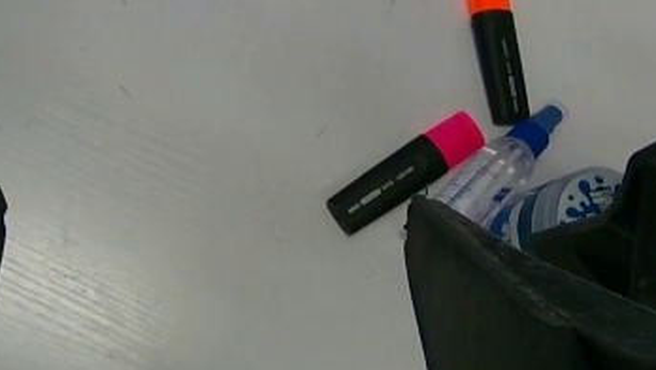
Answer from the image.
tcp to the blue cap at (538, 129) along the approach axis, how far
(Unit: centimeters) 19.7
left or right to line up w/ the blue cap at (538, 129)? right
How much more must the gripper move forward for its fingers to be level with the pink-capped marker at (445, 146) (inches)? 7.2
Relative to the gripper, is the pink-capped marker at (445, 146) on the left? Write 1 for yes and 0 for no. 0
